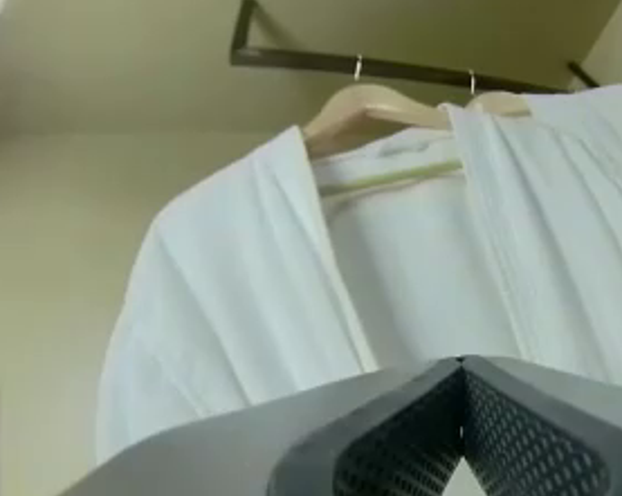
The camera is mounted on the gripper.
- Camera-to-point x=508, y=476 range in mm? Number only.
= 77
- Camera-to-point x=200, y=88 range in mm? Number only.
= 649
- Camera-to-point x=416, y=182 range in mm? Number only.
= 316
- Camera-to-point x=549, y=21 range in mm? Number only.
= 511
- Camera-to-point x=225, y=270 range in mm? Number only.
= 274
